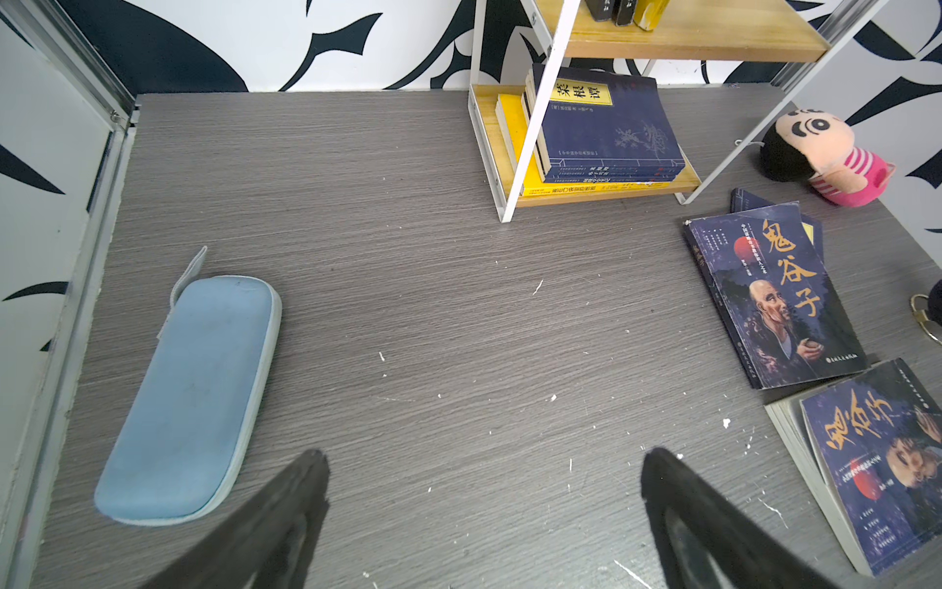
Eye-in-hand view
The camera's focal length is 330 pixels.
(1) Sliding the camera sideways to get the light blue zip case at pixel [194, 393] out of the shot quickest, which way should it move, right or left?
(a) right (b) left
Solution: a
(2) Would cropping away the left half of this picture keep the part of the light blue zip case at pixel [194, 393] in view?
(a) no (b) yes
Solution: a
